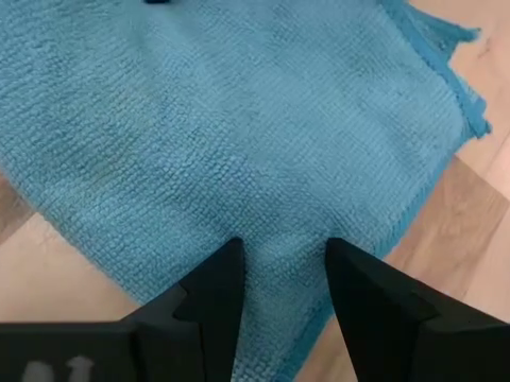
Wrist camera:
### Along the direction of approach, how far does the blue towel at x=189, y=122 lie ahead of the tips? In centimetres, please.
roughly 1.2 cm

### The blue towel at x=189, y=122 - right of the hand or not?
no

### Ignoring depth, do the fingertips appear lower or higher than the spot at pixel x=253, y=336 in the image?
higher

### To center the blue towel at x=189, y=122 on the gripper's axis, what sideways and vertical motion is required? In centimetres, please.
left by 2.9 cm and up by 4.0 cm

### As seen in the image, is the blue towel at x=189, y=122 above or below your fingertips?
above

